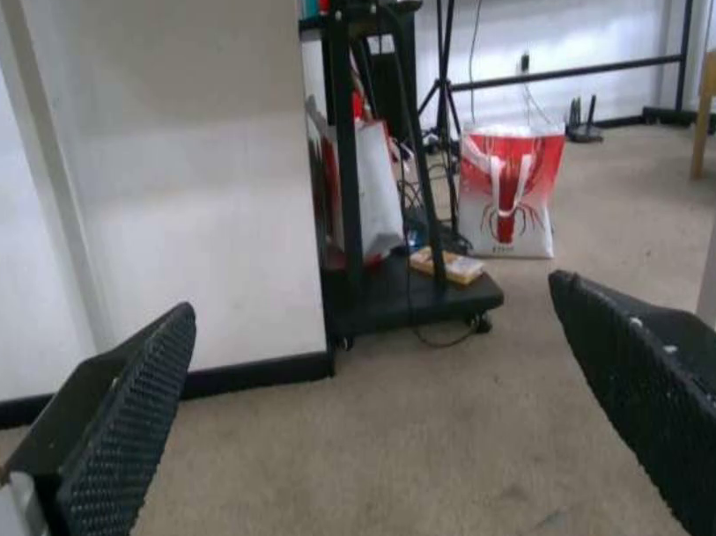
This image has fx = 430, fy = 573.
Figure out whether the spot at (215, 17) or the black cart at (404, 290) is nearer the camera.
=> The spot at (215, 17), it seems.
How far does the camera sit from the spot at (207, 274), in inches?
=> Around 33.3 in.
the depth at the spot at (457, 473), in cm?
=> Roughly 69.7 cm from the viewpoint.
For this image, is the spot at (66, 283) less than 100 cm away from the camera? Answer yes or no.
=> Yes
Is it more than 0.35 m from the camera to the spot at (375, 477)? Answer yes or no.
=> Yes
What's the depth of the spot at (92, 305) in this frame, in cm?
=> That's 81.9 cm.
